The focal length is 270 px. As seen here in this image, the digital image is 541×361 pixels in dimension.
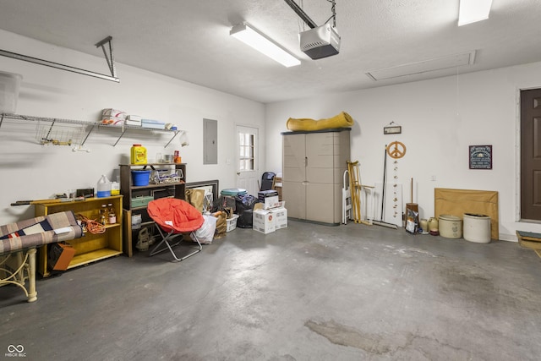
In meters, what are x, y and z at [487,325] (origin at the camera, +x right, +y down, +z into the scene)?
(1.83, 1.22, 2.26)

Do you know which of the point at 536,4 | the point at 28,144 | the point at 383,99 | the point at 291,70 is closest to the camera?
the point at 536,4

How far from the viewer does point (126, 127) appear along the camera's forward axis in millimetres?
3961

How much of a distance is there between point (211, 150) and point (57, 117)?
2.75 meters

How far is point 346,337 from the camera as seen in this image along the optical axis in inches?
83.4

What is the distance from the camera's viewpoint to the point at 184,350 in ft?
6.51

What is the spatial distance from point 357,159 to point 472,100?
230cm

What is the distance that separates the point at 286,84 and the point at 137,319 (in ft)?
15.5

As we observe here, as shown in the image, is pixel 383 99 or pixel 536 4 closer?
pixel 536 4

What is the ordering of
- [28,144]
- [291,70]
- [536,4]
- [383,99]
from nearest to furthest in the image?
[536,4]
[28,144]
[291,70]
[383,99]

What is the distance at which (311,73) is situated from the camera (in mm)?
4828

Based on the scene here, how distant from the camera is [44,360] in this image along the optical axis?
1.88 m

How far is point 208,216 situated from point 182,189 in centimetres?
72

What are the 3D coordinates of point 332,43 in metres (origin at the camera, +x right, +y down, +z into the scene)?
(0.58, -1.28, 2.50)

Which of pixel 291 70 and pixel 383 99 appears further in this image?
pixel 383 99

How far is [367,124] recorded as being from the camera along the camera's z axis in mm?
5879

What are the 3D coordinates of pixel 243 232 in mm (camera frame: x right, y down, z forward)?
(-523, 998, 5082)

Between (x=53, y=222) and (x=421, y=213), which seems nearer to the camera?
(x=53, y=222)

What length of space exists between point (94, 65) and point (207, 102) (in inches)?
86.0

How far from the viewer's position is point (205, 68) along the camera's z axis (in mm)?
4465

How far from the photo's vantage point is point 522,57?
4.06 m

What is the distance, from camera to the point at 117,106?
416cm

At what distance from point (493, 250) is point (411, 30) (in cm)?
344
